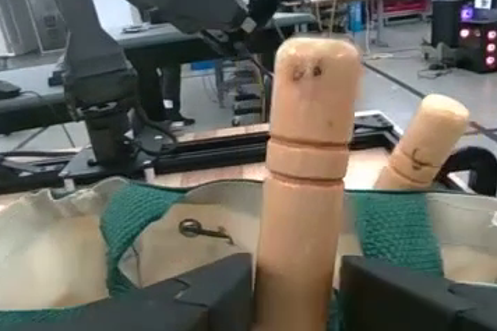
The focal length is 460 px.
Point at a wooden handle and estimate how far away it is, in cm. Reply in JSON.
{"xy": [317, 62], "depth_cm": 8.5}
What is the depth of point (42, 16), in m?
4.484
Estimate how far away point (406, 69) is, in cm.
478.0
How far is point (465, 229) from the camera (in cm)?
13.8
